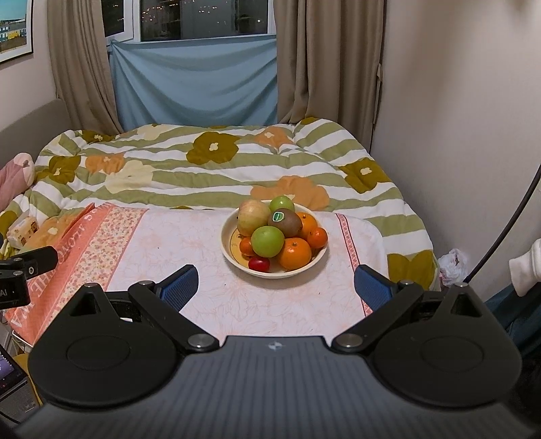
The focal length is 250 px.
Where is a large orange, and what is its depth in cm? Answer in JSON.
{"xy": [296, 253], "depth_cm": 40.8}
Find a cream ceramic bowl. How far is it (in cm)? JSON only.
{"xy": [277, 272], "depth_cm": 42.4}
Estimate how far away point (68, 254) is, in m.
0.411
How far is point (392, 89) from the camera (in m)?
1.206
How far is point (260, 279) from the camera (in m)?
0.416
